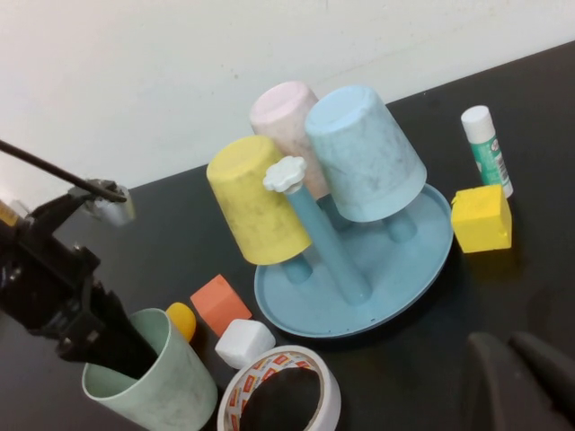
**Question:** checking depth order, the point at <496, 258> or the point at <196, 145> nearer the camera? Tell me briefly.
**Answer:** That would be the point at <496, 258>.

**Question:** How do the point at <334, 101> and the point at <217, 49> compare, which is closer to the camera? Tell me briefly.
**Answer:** It's the point at <334, 101>.

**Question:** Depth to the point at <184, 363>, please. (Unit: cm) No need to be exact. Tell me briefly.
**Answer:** It's 36 cm away.

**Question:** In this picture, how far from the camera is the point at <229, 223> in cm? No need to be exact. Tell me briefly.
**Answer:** Maybe 39 cm.

